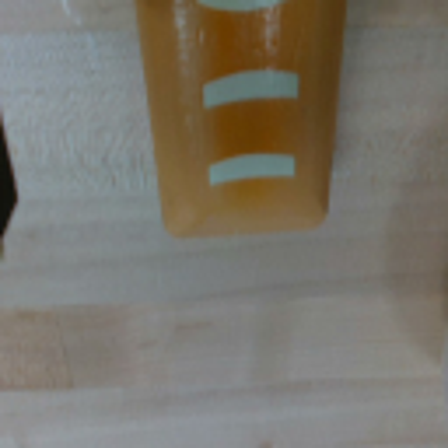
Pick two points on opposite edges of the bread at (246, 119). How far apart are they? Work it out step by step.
Actual size ≈ 4.2 cm
Edges: (152, 119), (334, 119)
Size in the image = 334 - 152 = 182 px
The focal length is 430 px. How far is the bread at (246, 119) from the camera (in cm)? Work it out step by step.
Depth = focal length · actual size / size in the image = 430 · 4.2 / 182 = 9.9 cm
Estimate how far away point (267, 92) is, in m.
0.09
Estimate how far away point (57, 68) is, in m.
0.11
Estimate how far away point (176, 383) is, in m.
0.17
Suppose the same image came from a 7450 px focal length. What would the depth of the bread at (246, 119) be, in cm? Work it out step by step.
Depth = focal length · actual size / size in the image = 7450 · 4.2 / 182 = 171.9 cm
